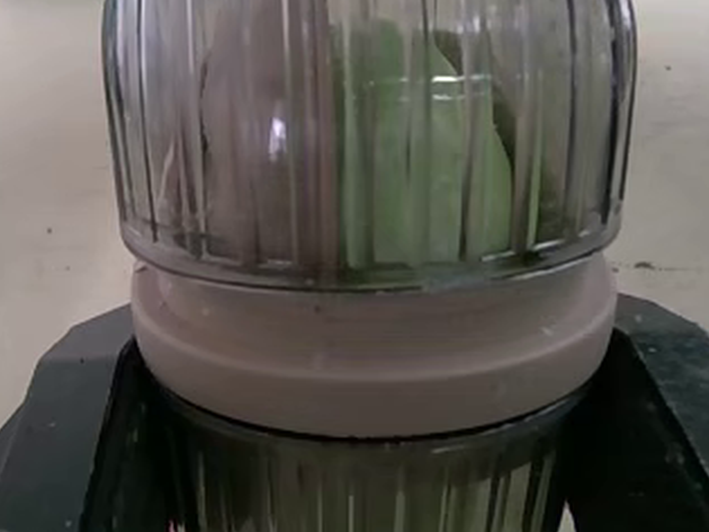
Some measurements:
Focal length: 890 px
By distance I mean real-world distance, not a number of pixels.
Input: How far would I have to move to get from point [563, 235] to point [476, 273] in a straight line?
Output: Approximately 8 mm.
Input: Is point [662, 145] further back in the scene than point [476, 273]?
Output: Yes.
Input: how far away is point [613, 350] from the camera in this shot
Output: Approximately 77 mm.
Input: How far do you reckon point [480, 19] is from point [613, 350]?
Output: Approximately 31 mm.
